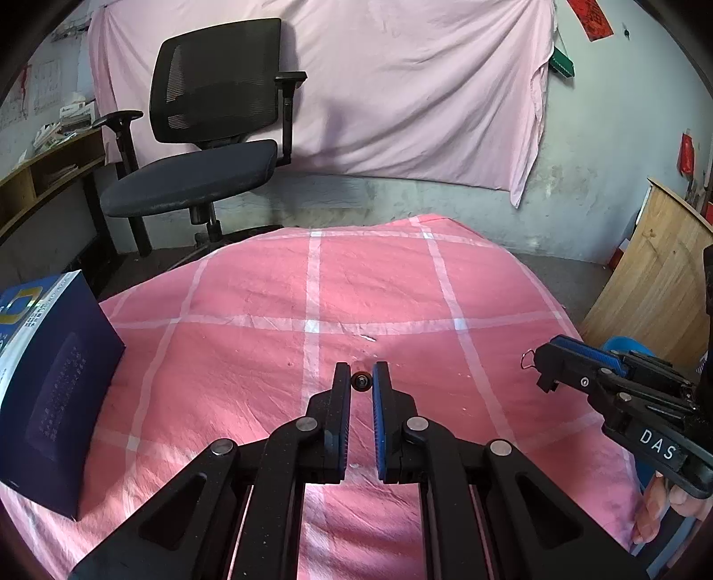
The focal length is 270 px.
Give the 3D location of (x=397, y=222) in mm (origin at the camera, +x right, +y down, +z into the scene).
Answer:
(43, -84, 283)

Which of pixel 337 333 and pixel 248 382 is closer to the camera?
pixel 248 382

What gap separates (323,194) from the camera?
1.052 m

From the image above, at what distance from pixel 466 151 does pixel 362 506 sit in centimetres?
115.7

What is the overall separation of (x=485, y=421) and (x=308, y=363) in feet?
0.354

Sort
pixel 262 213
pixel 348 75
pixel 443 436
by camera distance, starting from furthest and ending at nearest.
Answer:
pixel 262 213 > pixel 348 75 > pixel 443 436

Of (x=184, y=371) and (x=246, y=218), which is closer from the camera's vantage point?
(x=184, y=371)

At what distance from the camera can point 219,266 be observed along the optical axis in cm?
21.4

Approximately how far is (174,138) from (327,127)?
560 mm

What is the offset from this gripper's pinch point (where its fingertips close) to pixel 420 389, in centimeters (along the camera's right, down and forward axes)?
(3.6, 1.6, 1.8)

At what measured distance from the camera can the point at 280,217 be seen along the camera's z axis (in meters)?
1.104

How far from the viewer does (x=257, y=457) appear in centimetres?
6.6

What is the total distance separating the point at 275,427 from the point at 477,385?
0.389 feet

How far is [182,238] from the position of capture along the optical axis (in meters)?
1.093

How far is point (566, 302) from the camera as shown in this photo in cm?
105.9

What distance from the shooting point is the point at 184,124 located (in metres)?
0.647

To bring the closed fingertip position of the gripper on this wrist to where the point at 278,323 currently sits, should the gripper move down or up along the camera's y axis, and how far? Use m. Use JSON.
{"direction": "up", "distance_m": 0.020}

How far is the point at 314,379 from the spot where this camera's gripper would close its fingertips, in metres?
0.031

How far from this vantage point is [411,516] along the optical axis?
0.092 metres

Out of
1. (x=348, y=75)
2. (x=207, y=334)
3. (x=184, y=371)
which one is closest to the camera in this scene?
(x=184, y=371)

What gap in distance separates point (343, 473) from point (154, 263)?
1.391m

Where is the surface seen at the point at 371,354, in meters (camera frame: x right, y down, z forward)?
(0.008, 0.033, 0.165)

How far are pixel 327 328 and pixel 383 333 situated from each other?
1.45 inches

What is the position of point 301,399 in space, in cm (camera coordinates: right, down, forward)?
(-3.0, 5.2, 13.6)

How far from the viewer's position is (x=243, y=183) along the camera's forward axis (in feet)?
1.608

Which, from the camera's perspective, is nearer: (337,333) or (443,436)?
(443,436)

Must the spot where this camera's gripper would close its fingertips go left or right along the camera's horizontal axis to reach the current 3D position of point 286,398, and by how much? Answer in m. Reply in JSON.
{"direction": "left", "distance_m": 0.038}
